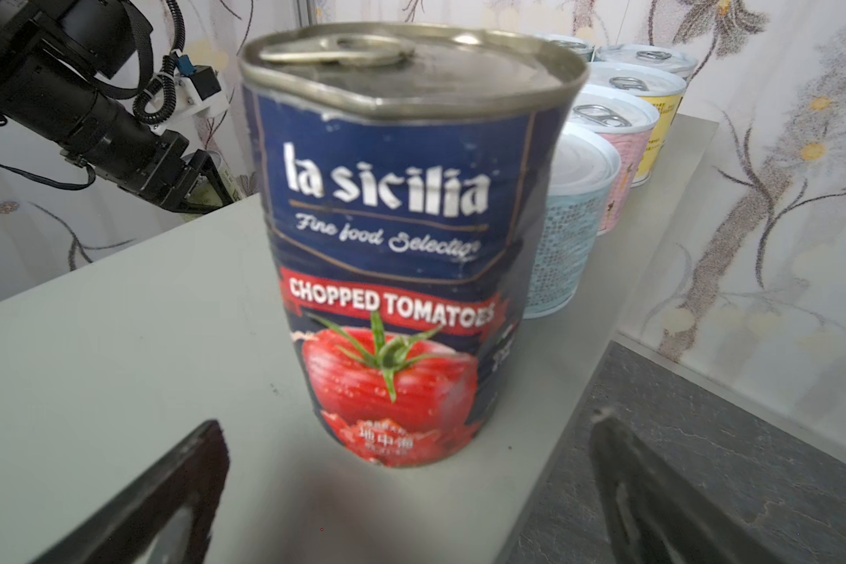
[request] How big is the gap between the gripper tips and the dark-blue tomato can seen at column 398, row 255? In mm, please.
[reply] About 51 mm
